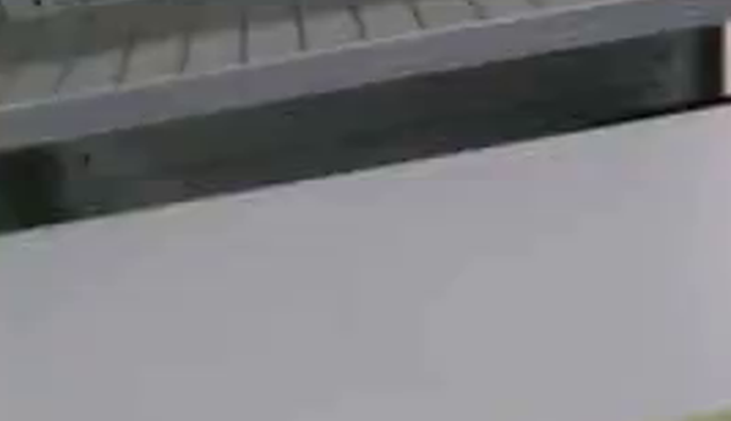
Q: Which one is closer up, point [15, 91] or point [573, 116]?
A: point [15, 91]
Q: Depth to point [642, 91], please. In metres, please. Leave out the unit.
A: 1.25
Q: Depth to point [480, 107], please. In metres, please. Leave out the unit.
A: 1.23
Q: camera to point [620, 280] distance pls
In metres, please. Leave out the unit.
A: 0.31
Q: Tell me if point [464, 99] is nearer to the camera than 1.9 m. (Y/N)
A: Y
